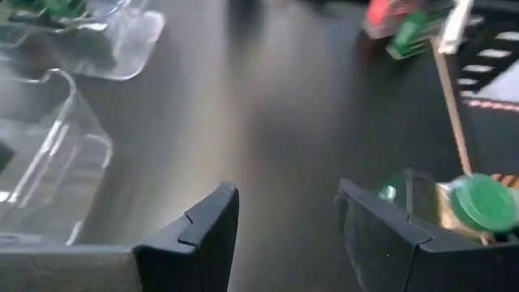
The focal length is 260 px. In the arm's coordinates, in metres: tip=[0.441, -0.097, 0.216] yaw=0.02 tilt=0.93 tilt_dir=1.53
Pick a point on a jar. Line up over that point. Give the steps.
Jar: at (478, 202)
Spot straight below the gripper: (258, 270)
Gap right in the image ≈ 0.165 m
Gap up in the image ≈ 0.032 m
Image right, in the arm's axes = (cos(yaw), sin(yaw)) = (cos(0.02), sin(0.02)) = (1.000, 0.020)
Image up, in the arm's axes = (-sin(yaw), cos(yaw)) = (-0.020, 1.000)
Move = gap right · image right + gap up · image up = 0.165 · (1.000, 0.020) + 0.032 · (-0.020, 1.000) = (0.164, 0.035) m
New position = tip + move = (0.441, -0.097) + (0.164, 0.035) = (0.605, -0.062) m
Distance to move = √(0.164² + 0.035²) = 0.168 m
Lined up before moving (within 0.02 m)? 0.168 ≥ 0.02, so no
